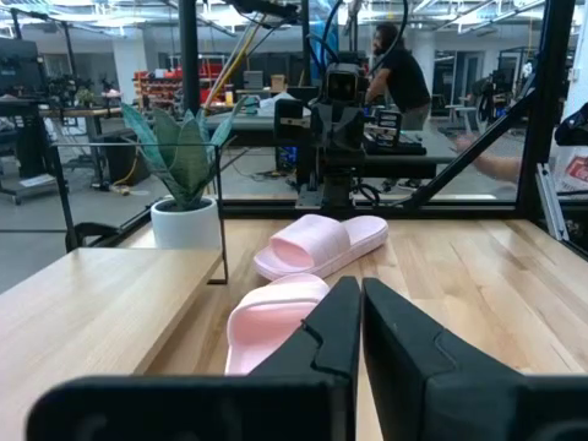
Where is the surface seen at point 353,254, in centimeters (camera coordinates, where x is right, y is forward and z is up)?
(8.6, 56.5, -4.8)

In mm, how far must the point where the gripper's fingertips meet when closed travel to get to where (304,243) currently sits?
414

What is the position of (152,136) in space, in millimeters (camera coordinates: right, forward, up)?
(-196, 570, 117)

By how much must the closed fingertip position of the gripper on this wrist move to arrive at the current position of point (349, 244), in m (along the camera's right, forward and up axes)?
(0.060, 0.444, -0.013)

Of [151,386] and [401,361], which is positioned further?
[401,361]

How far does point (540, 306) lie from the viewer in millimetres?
447

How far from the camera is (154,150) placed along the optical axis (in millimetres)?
572

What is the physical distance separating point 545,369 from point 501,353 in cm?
4.0

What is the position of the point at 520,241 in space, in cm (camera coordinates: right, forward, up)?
(36.6, 61.3, -3.5)

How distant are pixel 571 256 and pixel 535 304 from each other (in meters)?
0.17

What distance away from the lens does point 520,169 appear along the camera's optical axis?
2.444ft

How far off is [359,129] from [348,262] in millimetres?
257

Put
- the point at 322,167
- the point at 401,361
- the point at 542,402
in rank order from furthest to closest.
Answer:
the point at 322,167 > the point at 401,361 > the point at 542,402

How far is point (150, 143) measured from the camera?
56.8 cm

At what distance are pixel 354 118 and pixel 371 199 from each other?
0.19 meters

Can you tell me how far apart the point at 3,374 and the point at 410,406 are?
309mm

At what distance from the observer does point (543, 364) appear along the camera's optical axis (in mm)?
359

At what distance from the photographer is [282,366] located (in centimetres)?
6.0

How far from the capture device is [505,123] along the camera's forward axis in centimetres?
69.8

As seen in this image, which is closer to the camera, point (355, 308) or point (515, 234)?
point (355, 308)

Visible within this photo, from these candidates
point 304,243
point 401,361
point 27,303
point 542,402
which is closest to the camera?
point 542,402

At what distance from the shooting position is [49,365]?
0.922 ft

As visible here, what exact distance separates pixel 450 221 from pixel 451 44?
389.4cm

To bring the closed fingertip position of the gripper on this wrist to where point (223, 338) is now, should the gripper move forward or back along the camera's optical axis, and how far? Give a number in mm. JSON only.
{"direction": "forward", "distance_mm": 315}

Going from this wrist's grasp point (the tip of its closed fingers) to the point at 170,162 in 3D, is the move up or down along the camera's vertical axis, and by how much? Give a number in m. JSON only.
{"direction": "up", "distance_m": 0.103}

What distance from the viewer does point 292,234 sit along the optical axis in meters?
0.55
